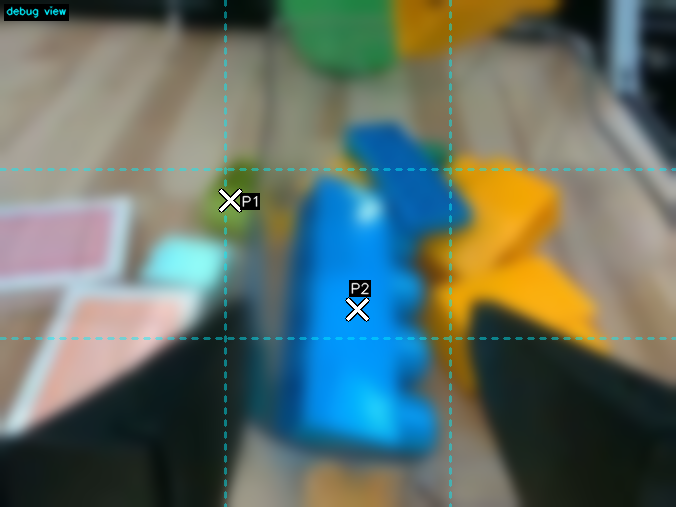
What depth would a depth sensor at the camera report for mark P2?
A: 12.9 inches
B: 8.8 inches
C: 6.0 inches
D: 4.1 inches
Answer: B
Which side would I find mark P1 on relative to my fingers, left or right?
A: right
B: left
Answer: B
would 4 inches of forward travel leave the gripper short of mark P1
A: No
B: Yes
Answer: B
